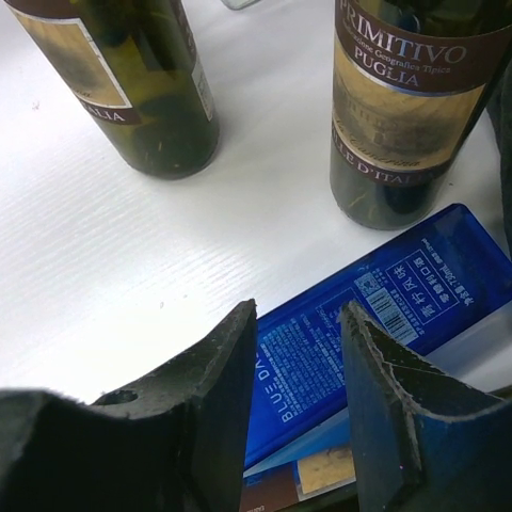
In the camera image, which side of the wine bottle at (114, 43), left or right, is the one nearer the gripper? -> right
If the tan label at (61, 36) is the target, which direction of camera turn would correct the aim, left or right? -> left
